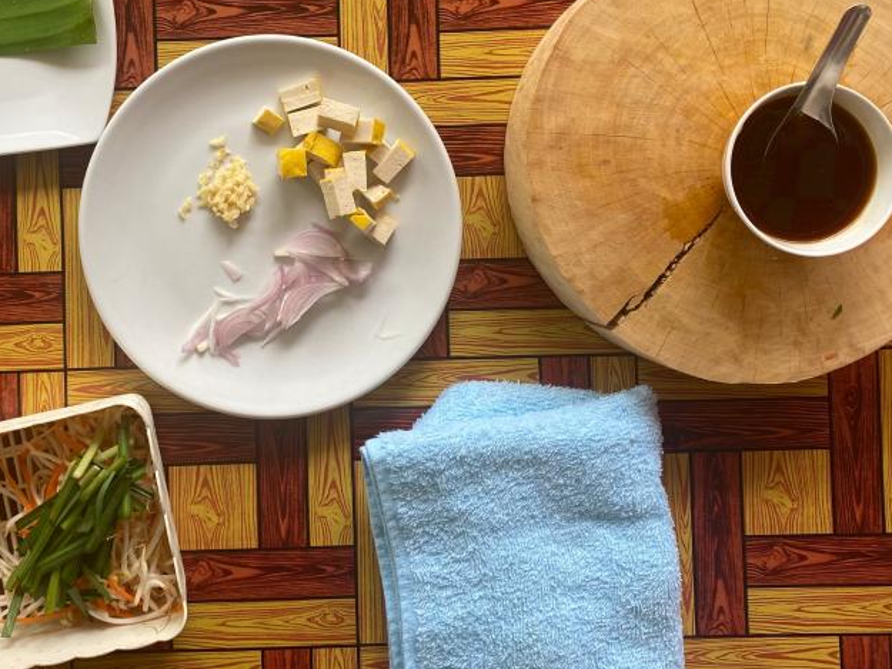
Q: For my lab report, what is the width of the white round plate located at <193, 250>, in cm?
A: around 20.9 centimetres
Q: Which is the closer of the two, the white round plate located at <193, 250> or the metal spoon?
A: the metal spoon
